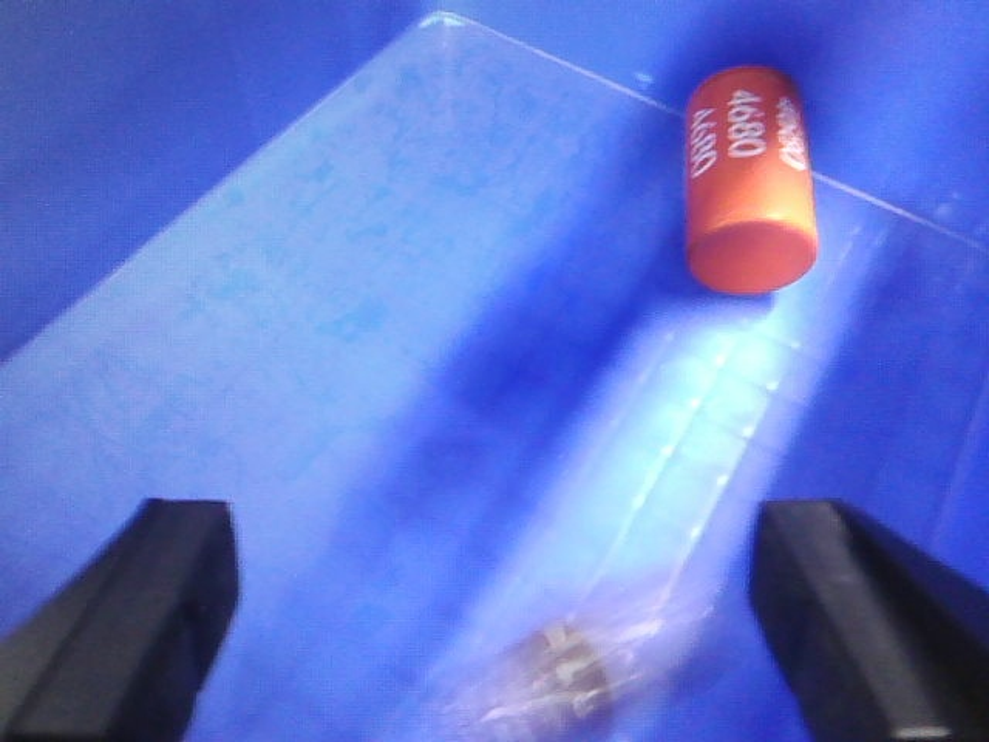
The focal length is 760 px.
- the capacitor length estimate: 4 inches
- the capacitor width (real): 2 inches
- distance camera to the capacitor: 12 inches
